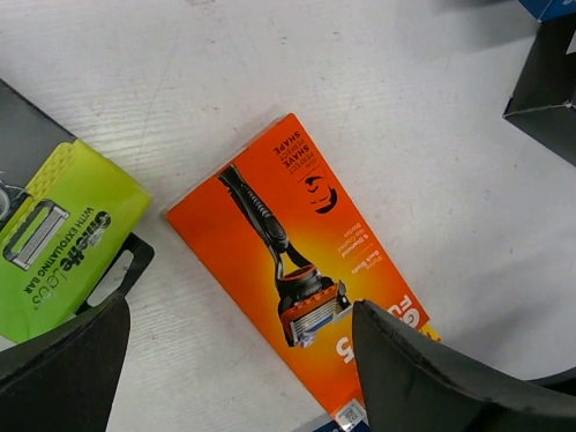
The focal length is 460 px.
If the photo were flipped vertically, which side would the black-and-lime box located at 12,215 be on, right or left?
A) right
B) left
Answer: B) left
A card covers exactly one half of the image, right or left. Which half must it be if the part of the black-and-lime box located at 12,215 is hidden?
A) left
B) right
Answer: A) left
